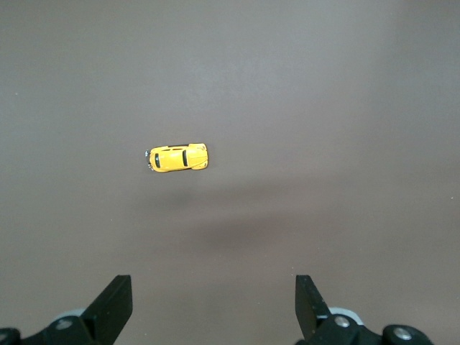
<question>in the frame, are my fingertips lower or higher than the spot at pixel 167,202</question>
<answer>Lower.</answer>
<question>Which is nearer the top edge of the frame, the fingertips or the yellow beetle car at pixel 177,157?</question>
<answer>The yellow beetle car at pixel 177,157.</answer>
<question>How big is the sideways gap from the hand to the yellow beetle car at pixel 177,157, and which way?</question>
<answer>86 mm left.</answer>
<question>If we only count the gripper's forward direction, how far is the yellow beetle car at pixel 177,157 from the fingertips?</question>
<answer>Approximately 333 mm.</answer>
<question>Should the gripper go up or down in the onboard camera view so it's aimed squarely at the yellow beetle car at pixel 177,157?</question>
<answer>Up.</answer>
